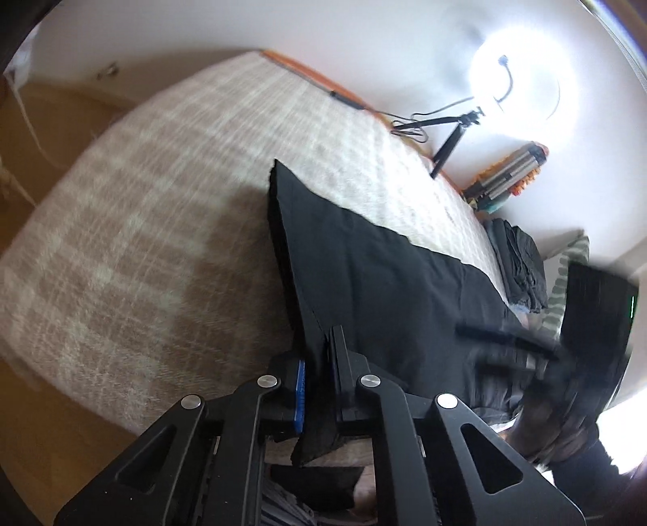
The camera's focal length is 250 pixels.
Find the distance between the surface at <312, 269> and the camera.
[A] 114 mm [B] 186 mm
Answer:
B
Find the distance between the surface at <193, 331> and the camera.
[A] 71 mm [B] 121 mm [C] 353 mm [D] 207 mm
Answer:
B
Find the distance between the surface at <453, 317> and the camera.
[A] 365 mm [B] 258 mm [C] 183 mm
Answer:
B
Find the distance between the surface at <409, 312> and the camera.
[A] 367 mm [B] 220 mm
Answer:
B
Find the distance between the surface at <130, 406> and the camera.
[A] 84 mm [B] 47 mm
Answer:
A
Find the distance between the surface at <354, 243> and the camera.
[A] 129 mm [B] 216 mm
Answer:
B
